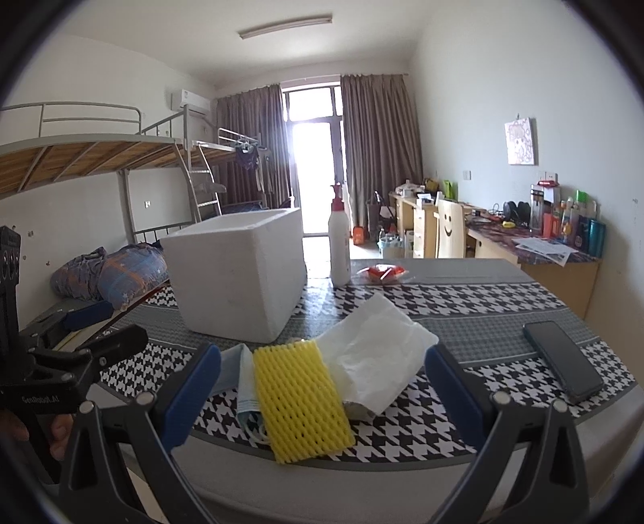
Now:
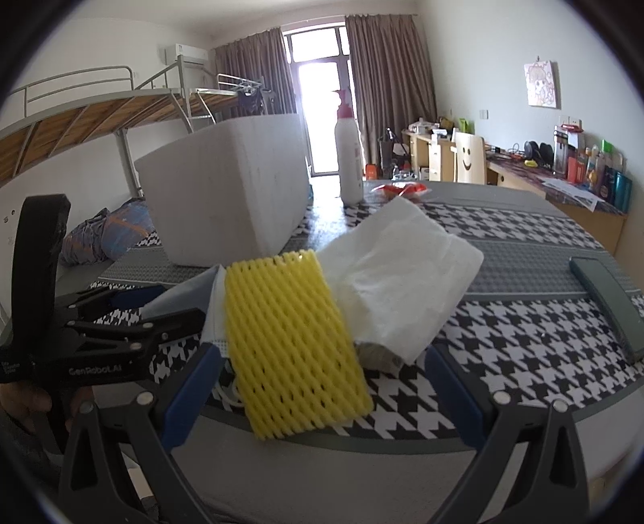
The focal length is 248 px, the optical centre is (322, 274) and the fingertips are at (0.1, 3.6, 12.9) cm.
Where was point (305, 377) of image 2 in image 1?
[312, 423]
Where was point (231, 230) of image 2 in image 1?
[246, 313]
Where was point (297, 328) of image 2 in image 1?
[305, 393]
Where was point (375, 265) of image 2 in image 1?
[358, 350]
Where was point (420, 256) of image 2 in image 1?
[390, 343]
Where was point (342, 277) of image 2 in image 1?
[334, 358]
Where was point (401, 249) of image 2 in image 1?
[376, 338]
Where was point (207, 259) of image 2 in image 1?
[222, 331]
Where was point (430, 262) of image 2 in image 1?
[396, 346]
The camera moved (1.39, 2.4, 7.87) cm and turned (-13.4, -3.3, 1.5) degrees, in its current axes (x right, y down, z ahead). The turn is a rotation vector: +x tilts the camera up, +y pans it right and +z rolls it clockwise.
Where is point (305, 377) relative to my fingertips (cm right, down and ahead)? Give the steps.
Match in image 1: (312, 423)
Lens distortion: large, but it has little effect on this depth
Without the rotation = (312, 423) rotated by (13.4, 3.3, -1.5) degrees = (329, 353)
Disparity in x = 329 - 305 = 24 px
Pixels from centre = 329 - 322 = 7 px
Depth = (focal length × move right - pixels from centre × move ahead) / disparity = (248 × 1.39 - 7 × 7.87) / 24 = (344.72 - 55.09) / 24 = 289.63 / 24 = 12.1 cm
Right of the camera ≈ -0.9 cm
Down from the camera ≈ 5.3 cm
Offset = (right, down, depth) - fingertips = (-0.9, 5.3, 12.1) - (0.1, 3.6, 12.9) = (-1.0, 1.7, -0.8) cm
Would the fingertips close on that exact spot? maybe
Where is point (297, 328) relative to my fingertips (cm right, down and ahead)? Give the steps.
Match in image 1: (305, 393)
Lens distortion: small
Without the rotation = (305, 393) rotated by (13.4, 3.3, -1.5) degrees = (322, 328)
Disparity in x = 322 - 297 = 25 px
Pixels from centre = 322 - 322 = 0 px
Depth = (focal length × move right - pixels from centre × move ahead) / disparity = (248 × 1.39 - 0 × 7.87) / 25 = (344.72 - 0) / 25 = 344.72 / 25 = 13.8 cm
Right of the camera = (x - centre x) × depth / focal length = (297 - 322) × 13.8 / 248 = -1.4 cm
Down from the camera = (y - centre y) × depth / focal length = (328 - 274) × 13.8 / 248 = 3.0 cm
Offset = (right, down, depth) - fingertips = (-1.4, 3.0, 13.8) - (0.1, 3.6, 12.9) = (-1.5, -0.6, 0.9) cm
Would the fingertips close on that exact spot? maybe
